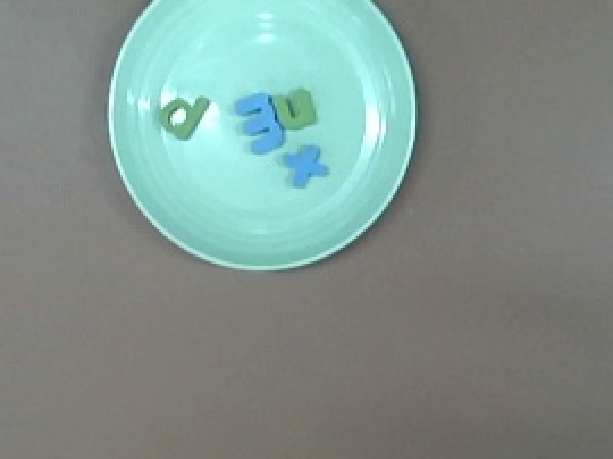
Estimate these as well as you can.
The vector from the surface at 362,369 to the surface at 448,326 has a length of 6.8 centimetres.
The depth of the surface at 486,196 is 61.5 centimetres.
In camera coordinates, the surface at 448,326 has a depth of 61.9 centimetres.
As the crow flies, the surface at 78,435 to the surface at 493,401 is 30.0 centimetres.
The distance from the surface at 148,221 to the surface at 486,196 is 23.3 centimetres.
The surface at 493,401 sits 62.3 centimetres from the camera.
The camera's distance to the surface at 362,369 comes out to 62.0 centimetres.
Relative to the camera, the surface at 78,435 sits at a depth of 62.0 centimetres.
